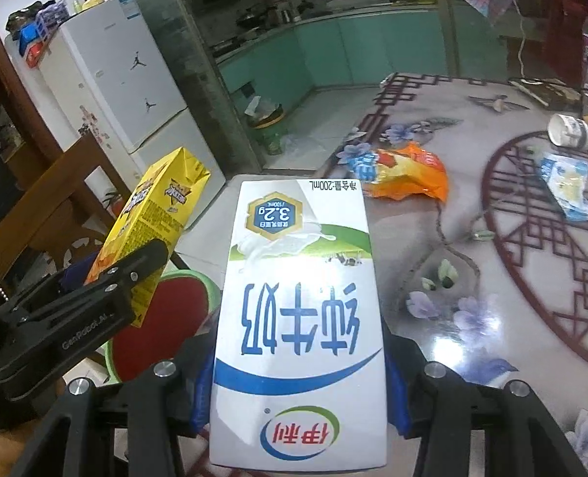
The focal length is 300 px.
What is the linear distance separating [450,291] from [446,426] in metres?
0.230

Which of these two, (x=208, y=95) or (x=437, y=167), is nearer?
(x=437, y=167)

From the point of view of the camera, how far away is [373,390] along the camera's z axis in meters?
0.072

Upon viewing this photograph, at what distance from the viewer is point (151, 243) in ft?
0.577

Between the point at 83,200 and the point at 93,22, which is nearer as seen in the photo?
the point at 93,22

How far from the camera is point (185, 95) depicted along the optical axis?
1691 mm

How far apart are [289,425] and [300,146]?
2099 millimetres

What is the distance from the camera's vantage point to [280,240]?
0.339ft

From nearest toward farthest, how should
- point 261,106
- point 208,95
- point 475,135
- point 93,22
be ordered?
point 475,135, point 93,22, point 208,95, point 261,106

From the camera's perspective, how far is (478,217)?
0.294m

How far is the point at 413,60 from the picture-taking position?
2085mm

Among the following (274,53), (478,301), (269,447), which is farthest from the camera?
(274,53)

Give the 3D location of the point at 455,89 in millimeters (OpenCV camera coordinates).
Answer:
(346, -322, 522)

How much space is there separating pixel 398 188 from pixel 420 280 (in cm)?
11.1

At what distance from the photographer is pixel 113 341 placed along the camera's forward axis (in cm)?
44.8

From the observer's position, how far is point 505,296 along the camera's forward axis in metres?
0.225

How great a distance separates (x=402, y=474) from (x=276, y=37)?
271.8cm

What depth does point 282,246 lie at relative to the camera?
102 millimetres

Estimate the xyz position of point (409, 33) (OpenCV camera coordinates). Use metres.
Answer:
(0.941, -1.690, 1.907)

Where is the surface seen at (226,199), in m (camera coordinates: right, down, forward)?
(-0.439, -0.255, 1.900)

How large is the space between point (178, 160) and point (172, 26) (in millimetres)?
1685

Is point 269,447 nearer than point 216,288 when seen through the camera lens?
Yes

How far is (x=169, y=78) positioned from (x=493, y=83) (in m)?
1.599
